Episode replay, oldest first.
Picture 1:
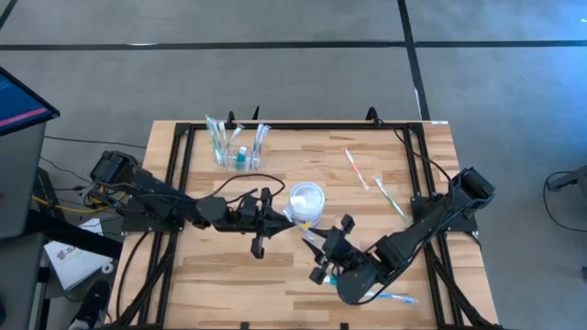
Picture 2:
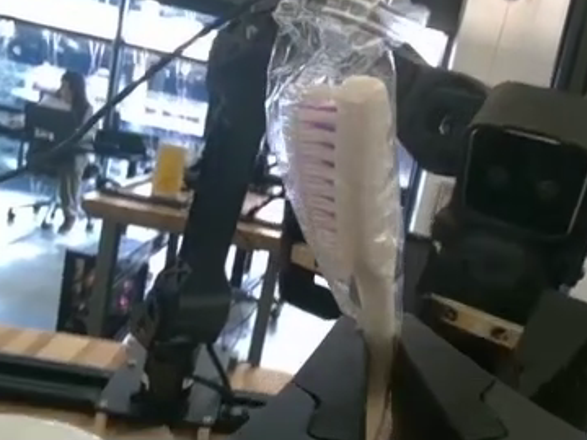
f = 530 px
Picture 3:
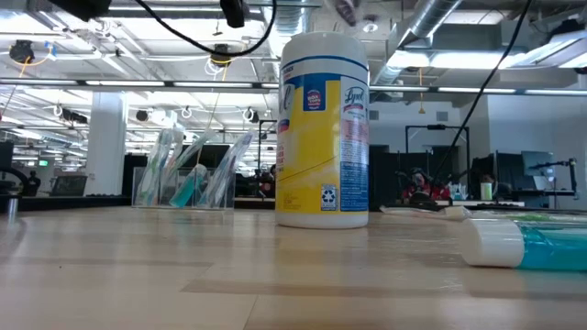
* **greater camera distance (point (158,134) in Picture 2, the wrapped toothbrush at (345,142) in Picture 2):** point (158,134) in Picture 2
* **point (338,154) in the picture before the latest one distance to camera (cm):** 8.9
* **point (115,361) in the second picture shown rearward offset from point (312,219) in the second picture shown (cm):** 58.8
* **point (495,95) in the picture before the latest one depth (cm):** 20.5
